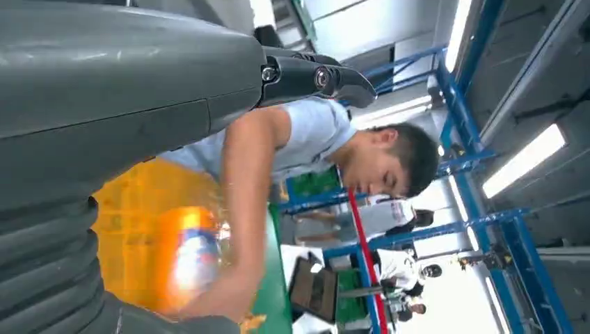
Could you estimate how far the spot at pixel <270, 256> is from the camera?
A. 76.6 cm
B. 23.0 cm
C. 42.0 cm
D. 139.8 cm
A
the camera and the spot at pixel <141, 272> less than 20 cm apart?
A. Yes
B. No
B
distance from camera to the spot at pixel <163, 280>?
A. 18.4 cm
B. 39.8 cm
B
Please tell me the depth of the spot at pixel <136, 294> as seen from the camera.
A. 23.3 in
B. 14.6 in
B
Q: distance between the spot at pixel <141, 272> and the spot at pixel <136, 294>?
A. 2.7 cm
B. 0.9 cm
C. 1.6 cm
A
